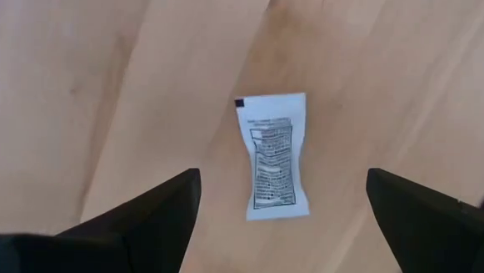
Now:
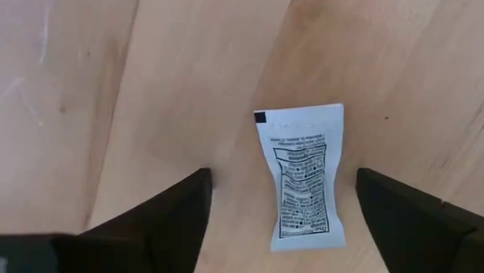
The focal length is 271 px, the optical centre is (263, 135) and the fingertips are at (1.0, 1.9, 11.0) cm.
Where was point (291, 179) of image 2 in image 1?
[263, 155]
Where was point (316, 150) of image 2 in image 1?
[284, 131]
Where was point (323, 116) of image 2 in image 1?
[290, 103]
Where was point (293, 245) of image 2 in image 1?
[266, 215]
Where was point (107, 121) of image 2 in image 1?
[111, 110]
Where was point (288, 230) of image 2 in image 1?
[261, 202]
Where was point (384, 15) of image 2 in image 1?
[336, 25]
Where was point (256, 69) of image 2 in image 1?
[237, 65]
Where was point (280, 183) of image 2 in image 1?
[255, 160]
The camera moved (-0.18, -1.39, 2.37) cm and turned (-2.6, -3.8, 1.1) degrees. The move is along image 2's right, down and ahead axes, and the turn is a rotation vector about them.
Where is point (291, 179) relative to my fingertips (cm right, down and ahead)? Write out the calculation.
In image 1: (263, 155)
Lens distortion: small
With the camera's turn undone = (263, 155) rotated by (2.6, 3.8, -1.1) degrees = (281, 143)
Disparity in y = 143 - 179 = -36 px
Pixels from centre = 143 - 135 = 8 px
Depth = (focal length · move down - pixels from centre · move ahead) / disparity = (271 · (-1.39) - 8 · 2.37) / (-36) = (-376.69 - 18.96) / (-36) = -395.65 / (-36) = 11.0 cm
Right of the camera = (x - centre x) · depth / focal length = (291 - 263) · 11.0 / 271 = 1.1 cm
Down from the camera = (y - centre y) · depth / focal length = (179 - 135) · 11.0 / 271 = 1.8 cm
Offset = (right, down, depth) - fingertips = (1.1, 1.8, 11.0) - (1.0, 1.9, 11.0) = (0.1, -0.1, 0.0) cm
If I closed now, would that point be between the fingertips? yes
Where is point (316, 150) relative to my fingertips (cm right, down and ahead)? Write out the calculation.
In image 1: (284, 131)
Lens distortion: small
With the camera's turn undone = (284, 131) rotated by (2.6, 3.8, -1.1) degrees = (302, 118)
Disparity in y = 118 - 150 = -32 px
Pixels from centre = 118 - 135 = -17 px
Depth = (focal length · move down - pixels from centre · move ahead) / disparity = (271 · (-1.39) - (-17) · 2.37) / (-32) = (-376.69 - (-40.29)) / (-32) = -336.4 / (-32) = 10.5 cm
Right of the camera = (x - centre x) · depth / focal length = (316 - 263) · 10.5 / 271 = 2.1 cm
Down from the camera = (y - centre y) · depth / focal length = (150 - 135) · 10.5 / 271 = 0.6 cm
Offset = (right, down, depth) - fingertips = (2.1, 0.6, 10.5) - (1.0, 1.9, 11.0) = (1.1, -1.3, -0.5) cm
If I closed now, would that point be between the fingertips? maybe
